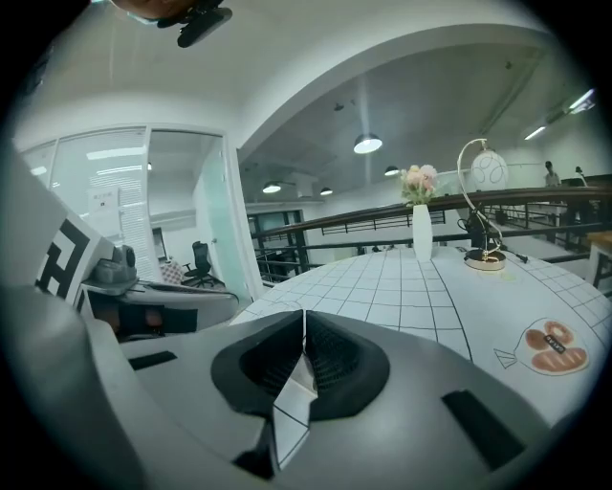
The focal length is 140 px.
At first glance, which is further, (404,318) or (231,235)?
(231,235)

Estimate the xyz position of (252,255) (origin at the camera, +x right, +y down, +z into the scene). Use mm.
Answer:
(-645, 152, 1682)

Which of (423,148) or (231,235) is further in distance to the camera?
(423,148)

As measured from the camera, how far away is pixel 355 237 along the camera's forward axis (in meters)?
5.235

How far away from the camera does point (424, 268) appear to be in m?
0.394

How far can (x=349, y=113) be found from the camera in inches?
87.61

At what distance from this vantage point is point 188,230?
328.3 cm

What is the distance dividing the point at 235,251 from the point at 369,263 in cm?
156.5

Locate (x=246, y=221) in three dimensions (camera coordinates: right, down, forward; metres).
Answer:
(-0.720, -0.251, 1.649)

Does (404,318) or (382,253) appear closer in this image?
(404,318)

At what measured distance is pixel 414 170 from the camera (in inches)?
16.77

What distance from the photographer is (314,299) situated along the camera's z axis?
385mm

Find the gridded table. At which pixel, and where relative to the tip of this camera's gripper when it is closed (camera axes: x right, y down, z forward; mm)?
[402, 280], offset (282, 57, 258)

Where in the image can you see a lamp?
(485, 257)

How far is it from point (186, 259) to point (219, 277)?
4.176ft

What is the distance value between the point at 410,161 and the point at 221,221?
512.8 centimetres

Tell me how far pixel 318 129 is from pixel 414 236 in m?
3.315

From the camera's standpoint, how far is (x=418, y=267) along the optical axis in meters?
0.411

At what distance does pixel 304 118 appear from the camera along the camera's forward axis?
90.40 inches
